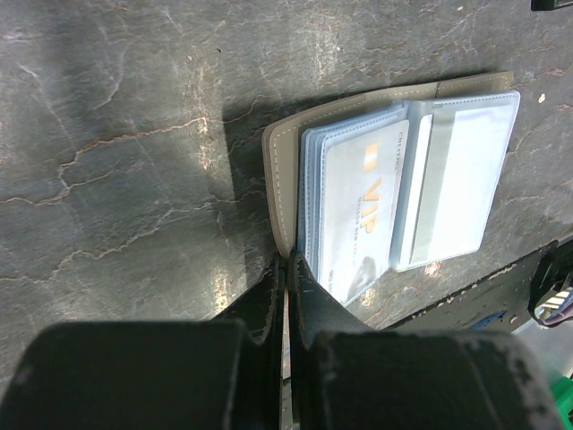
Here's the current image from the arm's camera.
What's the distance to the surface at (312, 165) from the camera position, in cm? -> 12.7 cm, roughly.
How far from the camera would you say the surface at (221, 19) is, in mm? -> Its depth is about 110 mm.
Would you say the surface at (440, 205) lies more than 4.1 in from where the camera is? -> yes
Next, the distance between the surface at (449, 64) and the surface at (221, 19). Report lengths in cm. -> Approximately 11.8 cm.
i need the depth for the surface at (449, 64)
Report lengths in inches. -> Estimated at 6.7 in.
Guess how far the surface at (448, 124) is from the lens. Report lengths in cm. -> 16.4 cm from the camera.
